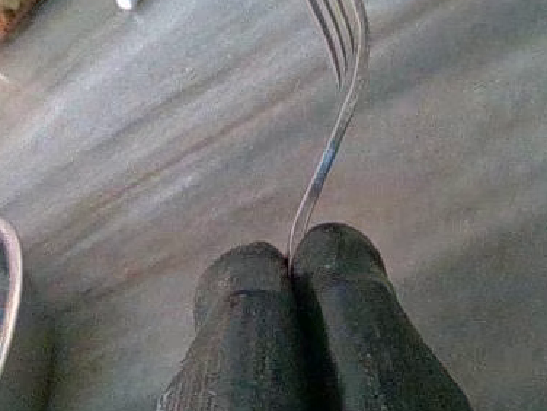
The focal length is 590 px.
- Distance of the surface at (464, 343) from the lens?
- Along the camera's viewing axis, the surface at (464, 343) is 0.096m out.
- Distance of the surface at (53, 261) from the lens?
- Along the camera's viewing axis, the surface at (53, 261) is 0.198m out.
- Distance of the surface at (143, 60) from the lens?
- Along the camera's viewing axis, the surface at (143, 60) is 0.253m out.
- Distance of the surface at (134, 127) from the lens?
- Along the camera's viewing axis, the surface at (134, 127) is 0.219m out.
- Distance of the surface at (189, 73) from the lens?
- Along the camera's viewing axis, the surface at (189, 73) is 0.217m out.
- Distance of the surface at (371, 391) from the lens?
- Along the camera's viewing axis, the surface at (371, 391) is 0.062m out.
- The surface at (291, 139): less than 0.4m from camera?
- Yes
